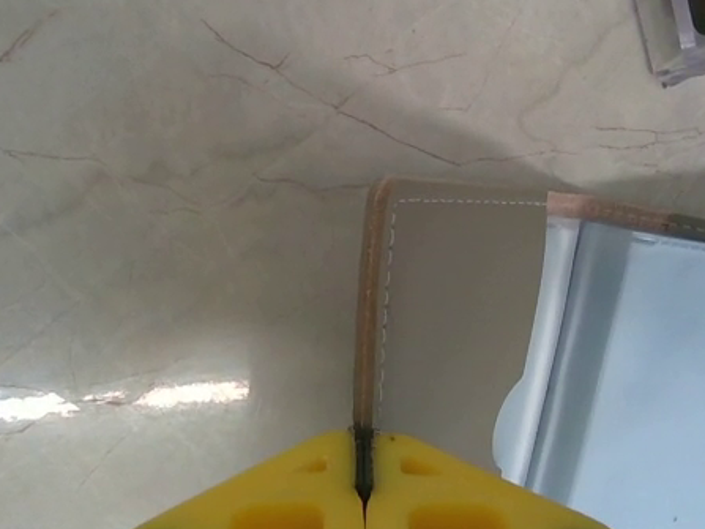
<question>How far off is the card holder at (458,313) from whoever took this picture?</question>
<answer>approx. 133 millimeters</answer>
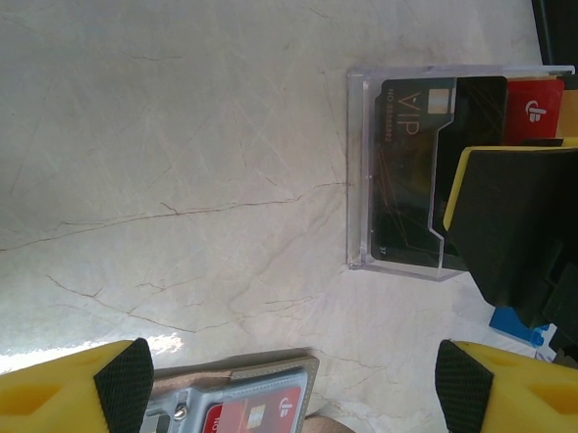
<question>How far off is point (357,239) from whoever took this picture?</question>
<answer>approx. 217 millimeters</answer>
